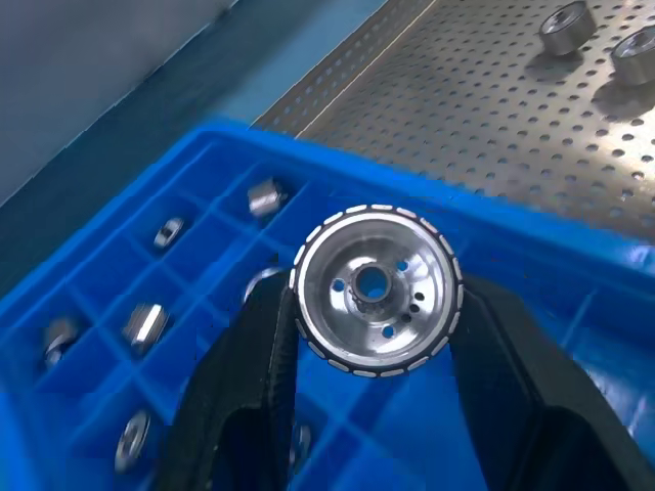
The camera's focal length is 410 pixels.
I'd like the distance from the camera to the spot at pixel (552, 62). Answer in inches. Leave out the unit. 12.6
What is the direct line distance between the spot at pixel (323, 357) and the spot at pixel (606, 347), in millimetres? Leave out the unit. 136
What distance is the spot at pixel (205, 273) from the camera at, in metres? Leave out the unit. 0.284
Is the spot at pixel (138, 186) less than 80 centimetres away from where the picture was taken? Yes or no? yes
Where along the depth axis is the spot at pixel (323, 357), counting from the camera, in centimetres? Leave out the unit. 9.1
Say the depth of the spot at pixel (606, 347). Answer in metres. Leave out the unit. 0.162
